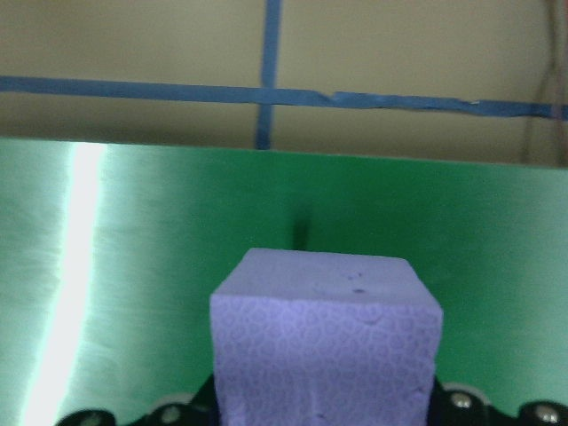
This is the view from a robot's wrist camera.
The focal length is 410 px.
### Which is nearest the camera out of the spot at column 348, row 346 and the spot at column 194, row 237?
Looking at the spot at column 348, row 346 and the spot at column 194, row 237, the camera sits closer to the spot at column 348, row 346.

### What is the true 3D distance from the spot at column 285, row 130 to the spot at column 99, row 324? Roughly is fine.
The distance from the spot at column 285, row 130 to the spot at column 99, row 324 is 16 cm.

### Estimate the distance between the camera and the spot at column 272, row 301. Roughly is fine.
From the lens, the spot at column 272, row 301 is about 11 cm away.

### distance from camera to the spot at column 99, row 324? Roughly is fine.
The range from the camera to the spot at column 99, row 324 is 20 cm.

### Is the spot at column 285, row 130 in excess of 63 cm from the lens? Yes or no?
no

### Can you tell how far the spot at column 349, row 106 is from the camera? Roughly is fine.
The depth at the spot at column 349, row 106 is 28 cm.

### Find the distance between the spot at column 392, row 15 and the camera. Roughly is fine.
The spot at column 392, row 15 lies at roughly 28 cm from the camera.

